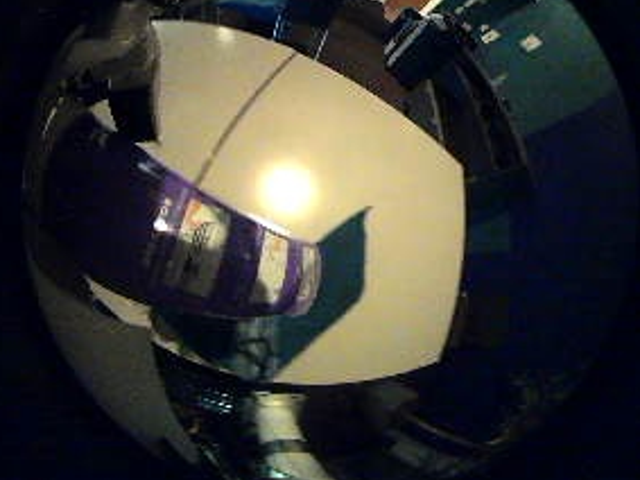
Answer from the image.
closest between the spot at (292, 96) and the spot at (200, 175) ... the spot at (200, 175)
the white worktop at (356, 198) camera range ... 37.7cm
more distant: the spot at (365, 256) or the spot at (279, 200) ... the spot at (365, 256)
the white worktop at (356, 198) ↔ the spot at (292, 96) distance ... 30.8cm
